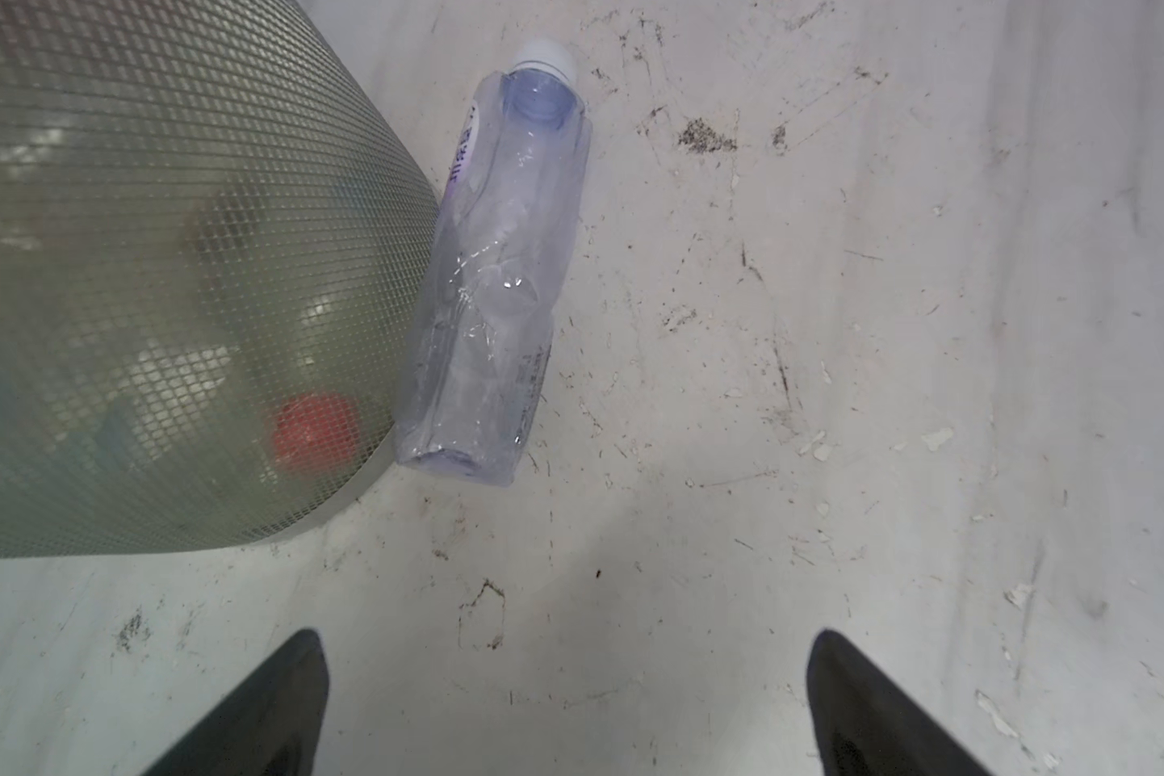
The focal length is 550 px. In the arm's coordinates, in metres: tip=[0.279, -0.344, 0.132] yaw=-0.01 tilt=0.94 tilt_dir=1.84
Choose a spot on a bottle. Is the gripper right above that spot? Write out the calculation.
Bottle: at (480, 338)
Where the gripper would land: (676, 638)
Offset right in the picture ≈ -0.055 m
Offset up in the picture ≈ 0.095 m
Picture right, in the arm's axes = (cos(yaw), sin(yaw)) = (cos(-0.01), sin(-0.01)) = (1.000, -0.010)
Picture up, in the arm's axes = (-sin(yaw), cos(yaw)) = (0.010, 1.000)
Move = offset right × picture right + offset up × picture up = -0.055 × (1.000, -0.010) + 0.095 × (0.010, 1.000) = (-0.054, 0.096) m
Target = tip + move = (0.279, -0.344) + (-0.054, 0.096) = (0.225, -0.248) m
Length of the move = √((-0.054)² + 0.096²) = 0.110 m
Lined up (within 0.02 m)? 0.110 ≥ 0.02, so no
